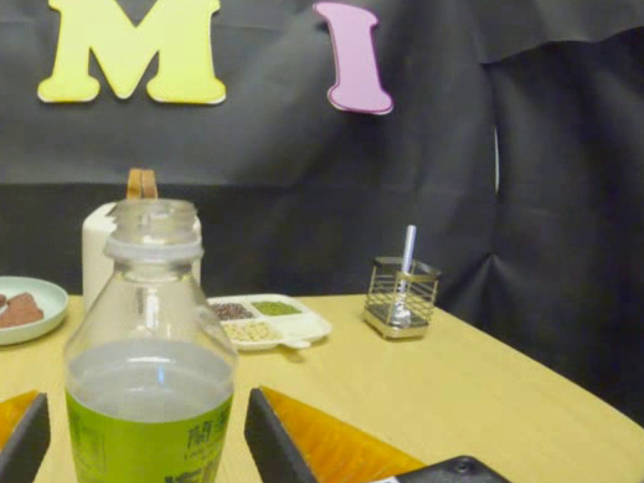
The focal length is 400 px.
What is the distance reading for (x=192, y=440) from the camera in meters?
0.11

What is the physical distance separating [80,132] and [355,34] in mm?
603

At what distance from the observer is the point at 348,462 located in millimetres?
101

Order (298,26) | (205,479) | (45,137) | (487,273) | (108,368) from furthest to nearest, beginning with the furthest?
(487,273) > (298,26) > (45,137) > (205,479) > (108,368)

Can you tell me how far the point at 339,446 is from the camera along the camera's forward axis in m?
0.11

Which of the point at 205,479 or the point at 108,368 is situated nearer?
the point at 108,368

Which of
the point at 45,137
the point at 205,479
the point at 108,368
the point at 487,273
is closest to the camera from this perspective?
the point at 108,368

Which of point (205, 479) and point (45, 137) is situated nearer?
point (205, 479)

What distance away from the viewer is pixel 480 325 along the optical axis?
969 millimetres

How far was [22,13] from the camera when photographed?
0.45 m

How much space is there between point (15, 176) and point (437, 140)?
0.85 m

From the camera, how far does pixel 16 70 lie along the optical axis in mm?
459

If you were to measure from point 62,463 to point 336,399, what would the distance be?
0.789ft

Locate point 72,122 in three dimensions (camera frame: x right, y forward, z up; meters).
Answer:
(-0.380, 0.521, 0.227)

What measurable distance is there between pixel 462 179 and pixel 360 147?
29.9 cm

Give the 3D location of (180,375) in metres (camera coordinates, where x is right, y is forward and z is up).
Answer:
(-0.041, 0.112, -0.048)

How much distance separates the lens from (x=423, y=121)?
0.84 meters

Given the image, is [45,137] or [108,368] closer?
[108,368]

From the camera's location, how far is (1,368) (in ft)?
0.90

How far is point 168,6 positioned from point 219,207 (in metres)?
0.44

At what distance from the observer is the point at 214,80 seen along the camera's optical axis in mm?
624

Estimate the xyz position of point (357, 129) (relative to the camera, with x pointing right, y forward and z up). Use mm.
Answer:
(84, 761, 243)

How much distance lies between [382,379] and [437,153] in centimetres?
63.0
